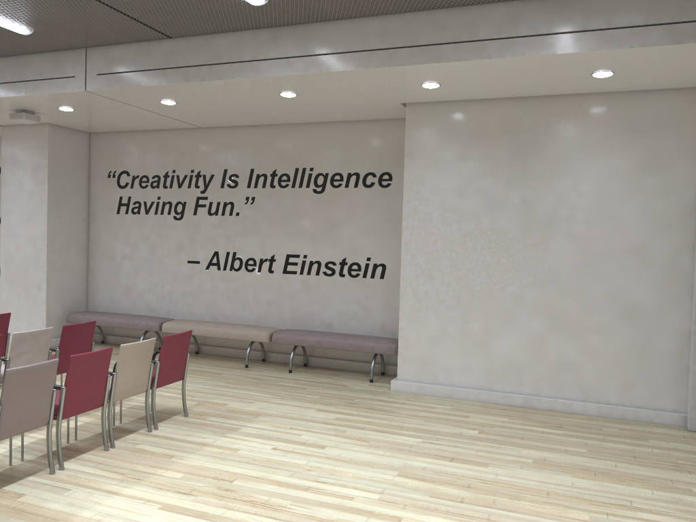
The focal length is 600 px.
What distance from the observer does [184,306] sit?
9536 mm

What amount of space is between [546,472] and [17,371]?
407 cm

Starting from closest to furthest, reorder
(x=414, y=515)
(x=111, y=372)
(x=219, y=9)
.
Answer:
(x=414, y=515) < (x=111, y=372) < (x=219, y=9)

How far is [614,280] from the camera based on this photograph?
21.4ft

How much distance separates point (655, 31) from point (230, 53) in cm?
406

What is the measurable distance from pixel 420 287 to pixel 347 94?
2426 mm

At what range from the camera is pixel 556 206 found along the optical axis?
6.71 metres

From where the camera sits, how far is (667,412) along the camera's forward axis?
631 cm

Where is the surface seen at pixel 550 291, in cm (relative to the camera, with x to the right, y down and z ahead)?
(226, 34, 675)

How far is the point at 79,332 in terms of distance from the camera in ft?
20.5

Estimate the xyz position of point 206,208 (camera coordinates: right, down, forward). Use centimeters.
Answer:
(-219, -83, 935)

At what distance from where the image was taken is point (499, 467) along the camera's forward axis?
4.95 meters

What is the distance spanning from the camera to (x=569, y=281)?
668 centimetres

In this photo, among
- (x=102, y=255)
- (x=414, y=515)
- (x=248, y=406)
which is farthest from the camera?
(x=102, y=255)

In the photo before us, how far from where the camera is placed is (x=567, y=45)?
5197mm

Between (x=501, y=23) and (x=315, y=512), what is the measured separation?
435 cm

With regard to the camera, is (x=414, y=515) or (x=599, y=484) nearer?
(x=414, y=515)

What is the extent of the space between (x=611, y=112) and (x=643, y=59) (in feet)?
3.99

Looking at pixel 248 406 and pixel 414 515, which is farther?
pixel 248 406

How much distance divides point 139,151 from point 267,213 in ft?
8.39

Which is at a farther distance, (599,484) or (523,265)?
(523,265)

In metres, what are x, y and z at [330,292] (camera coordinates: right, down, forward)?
(-0.25, 0.44, 8.63)

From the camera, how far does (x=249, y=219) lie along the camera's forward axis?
9083 millimetres
